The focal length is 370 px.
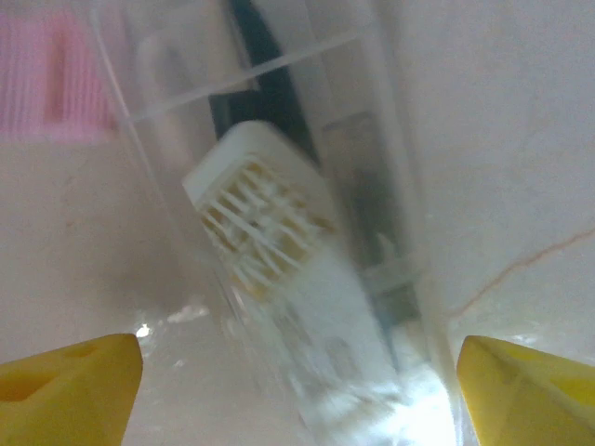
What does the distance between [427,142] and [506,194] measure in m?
0.022

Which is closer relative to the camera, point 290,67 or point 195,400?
point 290,67

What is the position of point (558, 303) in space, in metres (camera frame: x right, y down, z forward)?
(0.066, 0.020, 0.091)

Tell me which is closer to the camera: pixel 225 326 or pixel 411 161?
pixel 411 161

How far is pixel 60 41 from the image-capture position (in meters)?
0.069

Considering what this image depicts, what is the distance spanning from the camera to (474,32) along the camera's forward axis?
0.214 feet

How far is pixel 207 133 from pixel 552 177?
0.073 m

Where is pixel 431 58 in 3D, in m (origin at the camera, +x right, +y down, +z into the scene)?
(0.025, -0.031, 0.067)

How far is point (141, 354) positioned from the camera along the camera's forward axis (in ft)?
0.337

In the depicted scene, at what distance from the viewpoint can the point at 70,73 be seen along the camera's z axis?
2.82 inches

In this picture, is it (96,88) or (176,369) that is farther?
(176,369)

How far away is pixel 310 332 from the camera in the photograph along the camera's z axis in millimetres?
84

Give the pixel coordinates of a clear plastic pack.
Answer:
(307, 269)

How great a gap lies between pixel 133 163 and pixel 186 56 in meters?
0.026

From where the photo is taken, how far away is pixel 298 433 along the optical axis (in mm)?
120

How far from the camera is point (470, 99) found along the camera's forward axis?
7.0cm

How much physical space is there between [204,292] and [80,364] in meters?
0.031

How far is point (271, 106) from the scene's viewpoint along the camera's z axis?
0.235 feet
